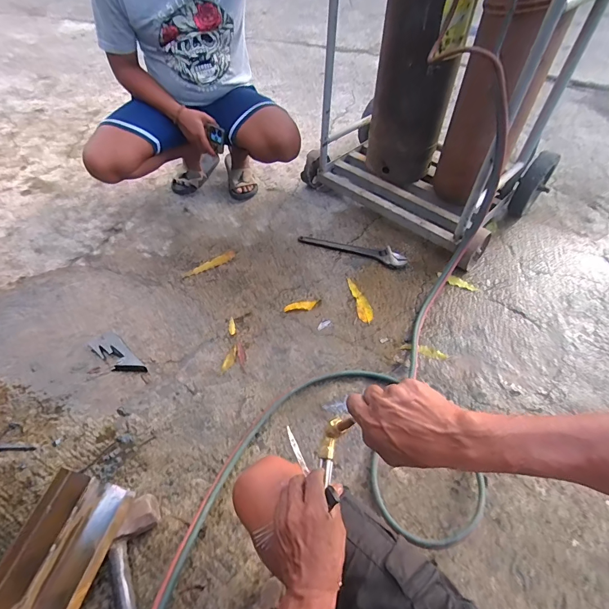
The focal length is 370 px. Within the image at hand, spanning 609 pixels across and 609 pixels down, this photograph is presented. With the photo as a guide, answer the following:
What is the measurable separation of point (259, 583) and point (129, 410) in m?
0.473

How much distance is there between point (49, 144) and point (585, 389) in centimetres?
213.8

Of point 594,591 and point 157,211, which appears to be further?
point 157,211

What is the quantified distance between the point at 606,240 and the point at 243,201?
1271 millimetres

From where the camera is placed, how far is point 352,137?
168.3 cm

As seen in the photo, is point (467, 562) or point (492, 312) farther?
point (492, 312)

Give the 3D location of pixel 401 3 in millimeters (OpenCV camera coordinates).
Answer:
(253, -789, 965)

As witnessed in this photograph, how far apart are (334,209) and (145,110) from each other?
69.2 centimetres

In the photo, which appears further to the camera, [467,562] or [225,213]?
[225,213]

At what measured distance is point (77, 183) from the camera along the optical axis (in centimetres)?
144.8

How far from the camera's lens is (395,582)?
1.448 ft

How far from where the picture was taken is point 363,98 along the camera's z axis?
75.74 inches

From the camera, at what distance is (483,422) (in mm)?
361

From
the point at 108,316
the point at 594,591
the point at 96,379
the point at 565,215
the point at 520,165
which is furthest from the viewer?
the point at 565,215

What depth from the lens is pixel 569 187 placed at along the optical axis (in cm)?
144.5

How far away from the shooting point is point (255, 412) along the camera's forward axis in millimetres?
879

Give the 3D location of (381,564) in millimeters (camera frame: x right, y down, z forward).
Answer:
(95, 322, 457)

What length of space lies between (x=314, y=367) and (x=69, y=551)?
23.88 inches

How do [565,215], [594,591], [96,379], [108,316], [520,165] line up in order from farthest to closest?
[565,215]
[520,165]
[108,316]
[96,379]
[594,591]

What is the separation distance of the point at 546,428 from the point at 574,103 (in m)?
2.045

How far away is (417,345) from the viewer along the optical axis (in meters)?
1.006

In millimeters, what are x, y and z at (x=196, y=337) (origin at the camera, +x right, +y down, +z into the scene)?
(-300, 91, 1021)

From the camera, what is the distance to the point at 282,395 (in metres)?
0.903
